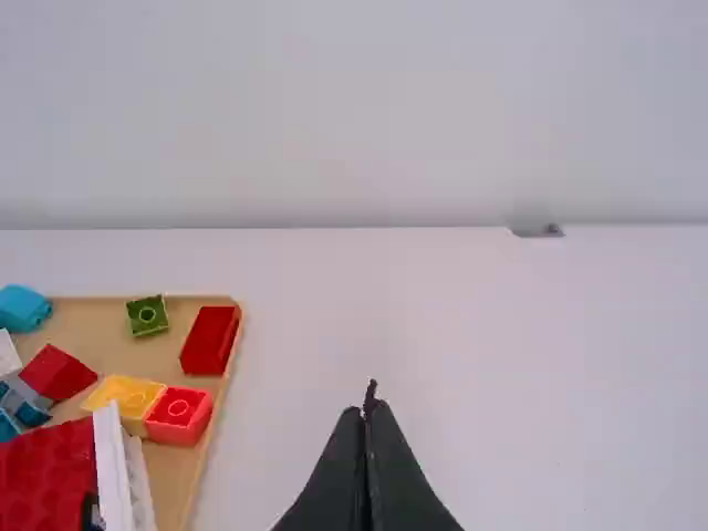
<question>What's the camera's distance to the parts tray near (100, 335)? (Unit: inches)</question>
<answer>15.1 inches</answer>
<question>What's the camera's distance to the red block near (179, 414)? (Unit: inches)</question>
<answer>11.4 inches</answer>
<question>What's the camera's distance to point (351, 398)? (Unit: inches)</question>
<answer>13.1 inches</answer>
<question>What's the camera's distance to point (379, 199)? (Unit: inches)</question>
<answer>22.9 inches</answer>
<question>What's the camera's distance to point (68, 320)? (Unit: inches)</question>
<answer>15.8 inches</answer>
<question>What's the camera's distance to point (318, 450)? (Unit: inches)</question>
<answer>11.6 inches</answer>
